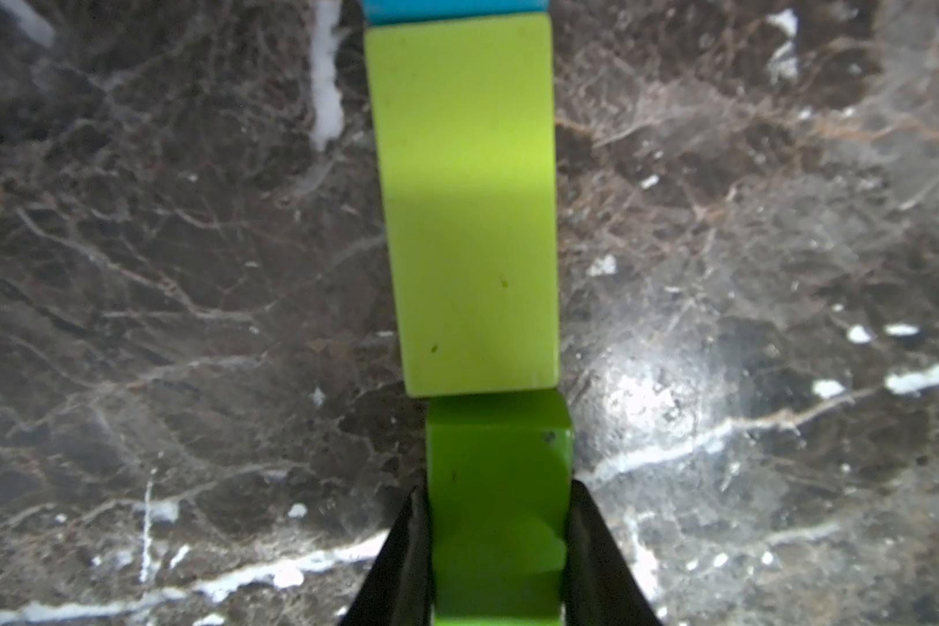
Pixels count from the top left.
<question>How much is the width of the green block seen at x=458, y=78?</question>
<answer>about 2.9 cm</answer>
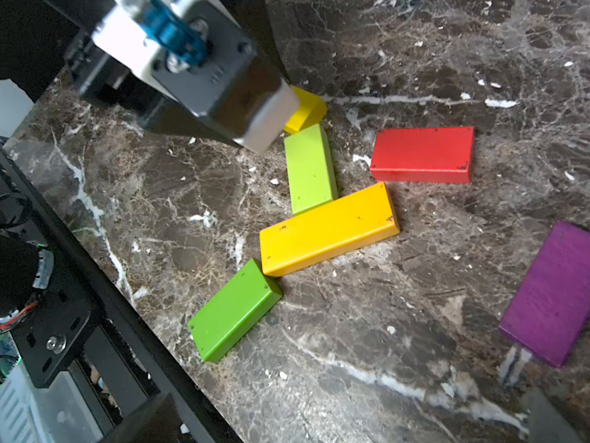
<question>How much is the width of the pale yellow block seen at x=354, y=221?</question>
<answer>about 3.2 cm</answer>
